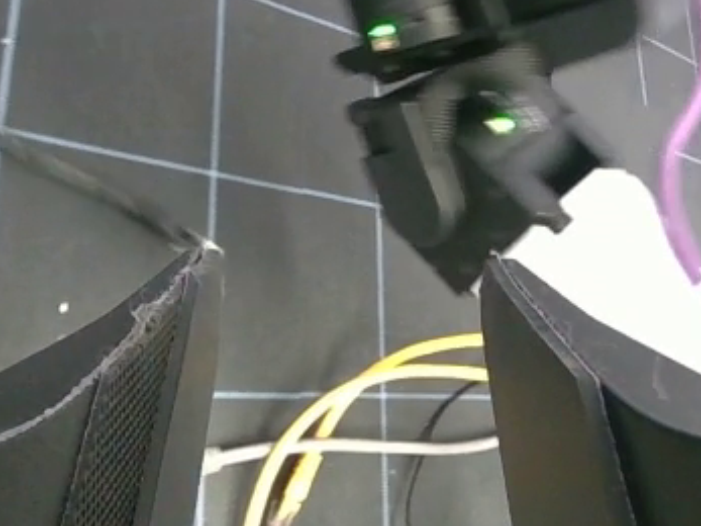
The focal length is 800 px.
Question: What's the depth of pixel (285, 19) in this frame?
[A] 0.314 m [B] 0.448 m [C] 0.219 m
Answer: B

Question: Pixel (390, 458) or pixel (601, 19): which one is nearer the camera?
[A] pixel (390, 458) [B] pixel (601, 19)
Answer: B

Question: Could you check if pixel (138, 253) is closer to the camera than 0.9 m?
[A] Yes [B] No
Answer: A

